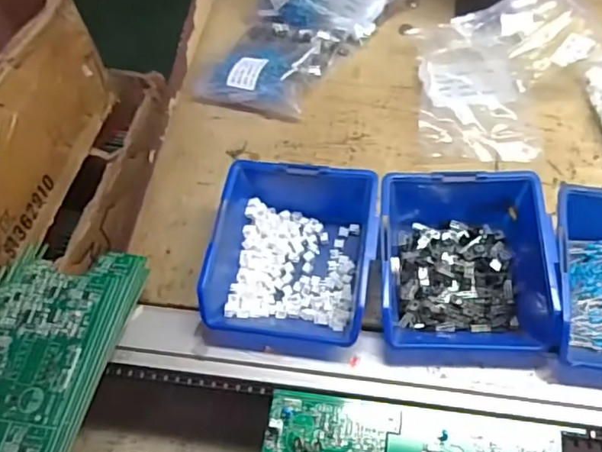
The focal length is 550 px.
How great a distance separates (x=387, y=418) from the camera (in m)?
0.382

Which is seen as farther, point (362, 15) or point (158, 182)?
point (362, 15)

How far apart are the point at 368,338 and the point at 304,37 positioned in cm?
30.3

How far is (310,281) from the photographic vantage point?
439mm

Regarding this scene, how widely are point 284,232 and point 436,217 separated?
0.129 m

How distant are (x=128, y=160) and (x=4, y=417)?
313 mm

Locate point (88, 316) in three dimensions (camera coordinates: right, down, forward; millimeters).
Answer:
(-152, 65, 401)

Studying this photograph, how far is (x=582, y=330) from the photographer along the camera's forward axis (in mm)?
390

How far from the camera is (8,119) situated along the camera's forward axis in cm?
47.6

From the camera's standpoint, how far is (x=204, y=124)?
0.528 meters

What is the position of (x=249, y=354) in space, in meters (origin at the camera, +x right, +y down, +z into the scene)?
(-0.038, 0.096, 0.408)

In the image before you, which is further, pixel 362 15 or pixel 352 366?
pixel 362 15

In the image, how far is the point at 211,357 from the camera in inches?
16.01

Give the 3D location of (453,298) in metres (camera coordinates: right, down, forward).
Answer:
(0.118, 0.056, 0.413)

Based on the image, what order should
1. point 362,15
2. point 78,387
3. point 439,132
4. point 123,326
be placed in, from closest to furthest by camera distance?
point 78,387
point 123,326
point 439,132
point 362,15

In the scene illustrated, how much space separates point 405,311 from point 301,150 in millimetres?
187

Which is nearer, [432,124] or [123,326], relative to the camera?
[123,326]

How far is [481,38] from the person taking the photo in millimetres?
527

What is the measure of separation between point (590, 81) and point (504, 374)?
30.3 cm

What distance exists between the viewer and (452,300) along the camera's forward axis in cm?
41.3

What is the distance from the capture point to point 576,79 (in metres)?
0.511

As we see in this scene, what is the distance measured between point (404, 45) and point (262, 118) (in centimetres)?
17.2

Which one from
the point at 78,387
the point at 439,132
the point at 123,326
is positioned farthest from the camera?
the point at 439,132
